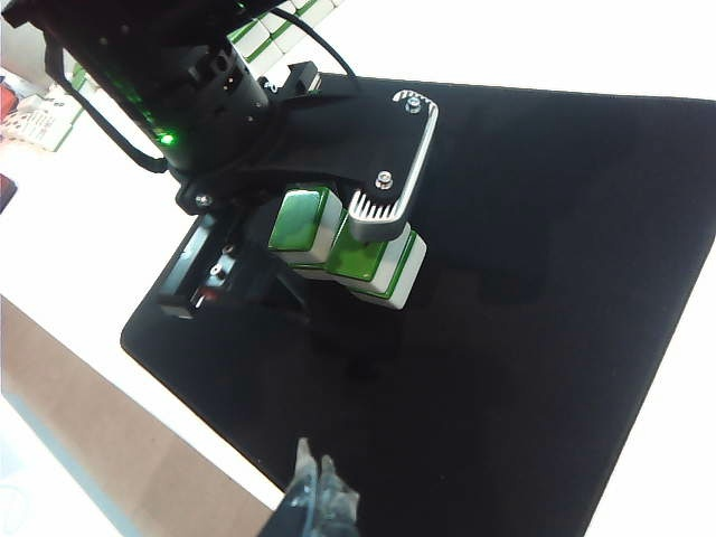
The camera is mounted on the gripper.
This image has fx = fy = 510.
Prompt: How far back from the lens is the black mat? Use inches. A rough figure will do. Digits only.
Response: 10

